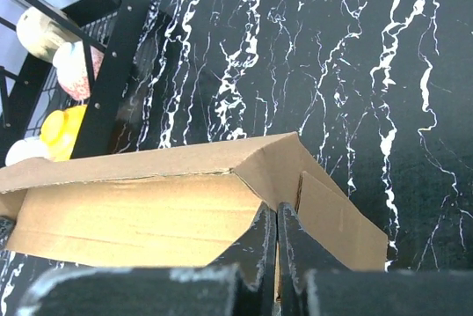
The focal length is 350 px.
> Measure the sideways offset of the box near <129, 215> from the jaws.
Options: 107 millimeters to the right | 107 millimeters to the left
107 millimeters to the left
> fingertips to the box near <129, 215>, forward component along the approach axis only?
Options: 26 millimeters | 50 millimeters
50 millimeters
